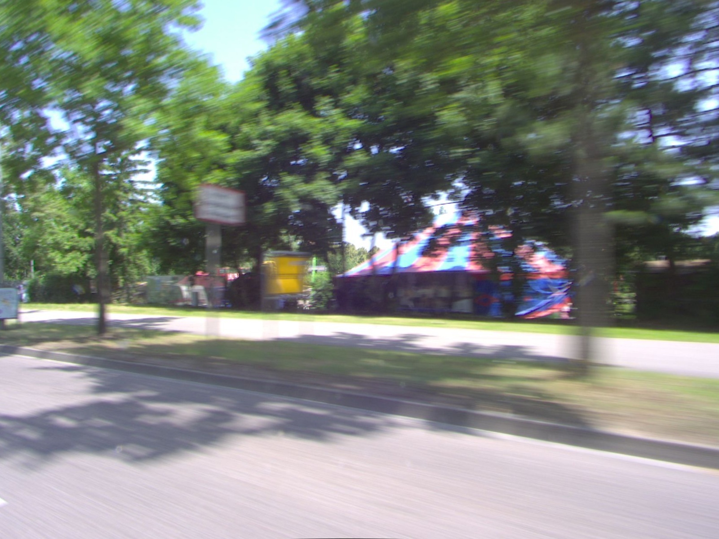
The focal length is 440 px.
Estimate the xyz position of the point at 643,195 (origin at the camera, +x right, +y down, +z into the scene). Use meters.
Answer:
(9.50, -2.38, 15.13)

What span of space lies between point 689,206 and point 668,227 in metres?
1.70

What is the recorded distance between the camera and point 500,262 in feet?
47.9

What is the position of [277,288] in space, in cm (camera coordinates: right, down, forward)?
(-128, 28, 681)

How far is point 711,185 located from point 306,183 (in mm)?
12031

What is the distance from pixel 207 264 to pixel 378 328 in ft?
53.2

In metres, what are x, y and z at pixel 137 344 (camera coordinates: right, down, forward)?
(-4.72, 1.53, 9.20)

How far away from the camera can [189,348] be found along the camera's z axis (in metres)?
8.13

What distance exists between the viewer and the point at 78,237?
26784 millimetres

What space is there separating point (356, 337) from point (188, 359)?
3.72m

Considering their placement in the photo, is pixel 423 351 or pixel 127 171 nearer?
pixel 423 351

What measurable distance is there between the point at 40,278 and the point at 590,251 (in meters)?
40.1

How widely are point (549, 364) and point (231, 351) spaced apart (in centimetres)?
549

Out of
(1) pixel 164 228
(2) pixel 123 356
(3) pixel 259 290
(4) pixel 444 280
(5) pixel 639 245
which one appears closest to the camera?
(2) pixel 123 356

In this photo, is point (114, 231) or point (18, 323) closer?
point (18, 323)

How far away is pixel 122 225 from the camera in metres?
30.8

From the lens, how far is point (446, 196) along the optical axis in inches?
957

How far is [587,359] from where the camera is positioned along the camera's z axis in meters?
5.20

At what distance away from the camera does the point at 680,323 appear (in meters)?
14.6

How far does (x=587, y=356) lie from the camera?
204 inches

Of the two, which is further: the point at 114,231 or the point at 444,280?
the point at 114,231

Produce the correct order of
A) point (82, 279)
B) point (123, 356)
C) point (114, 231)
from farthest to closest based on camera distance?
point (82, 279) → point (114, 231) → point (123, 356)

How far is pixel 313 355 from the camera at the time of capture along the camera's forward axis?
7911 mm
